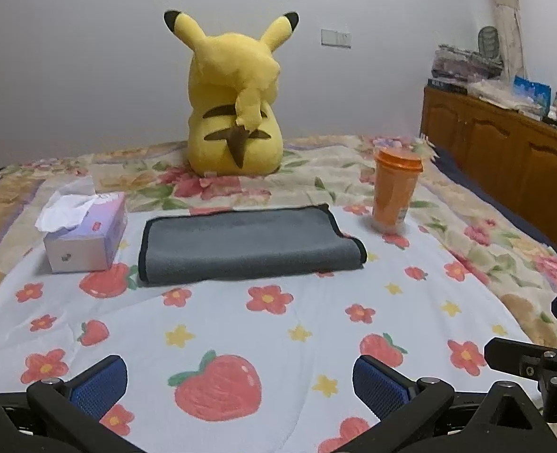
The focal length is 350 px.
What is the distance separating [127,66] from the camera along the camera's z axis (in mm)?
1508

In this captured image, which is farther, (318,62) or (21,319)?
(318,62)

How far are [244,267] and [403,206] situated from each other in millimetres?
294

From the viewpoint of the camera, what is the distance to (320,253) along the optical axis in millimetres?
462

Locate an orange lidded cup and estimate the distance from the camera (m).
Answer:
(395, 191), 0.548 m

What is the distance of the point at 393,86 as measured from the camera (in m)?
1.86

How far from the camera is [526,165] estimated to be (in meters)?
1.22

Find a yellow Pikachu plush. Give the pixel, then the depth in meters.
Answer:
(237, 106), 0.744 meters

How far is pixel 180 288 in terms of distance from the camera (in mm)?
401

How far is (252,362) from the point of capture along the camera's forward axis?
0.31m

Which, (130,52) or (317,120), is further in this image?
(317,120)

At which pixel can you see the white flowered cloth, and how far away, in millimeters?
(239, 328), 351 millimeters

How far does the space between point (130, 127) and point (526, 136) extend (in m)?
1.87

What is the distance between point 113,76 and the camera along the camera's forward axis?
1510mm

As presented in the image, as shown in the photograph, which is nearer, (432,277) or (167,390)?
(167,390)

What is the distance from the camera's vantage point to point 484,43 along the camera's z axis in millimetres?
1708

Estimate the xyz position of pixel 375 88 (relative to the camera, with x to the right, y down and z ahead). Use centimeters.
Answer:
(55.9, -79.7, 184.8)

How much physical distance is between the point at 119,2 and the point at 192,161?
122.3 centimetres

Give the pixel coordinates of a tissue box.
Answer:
(86, 239)

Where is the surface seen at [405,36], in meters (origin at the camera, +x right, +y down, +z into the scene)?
(0.743, -1.111, 1.723)

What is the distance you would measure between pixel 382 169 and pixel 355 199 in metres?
0.20
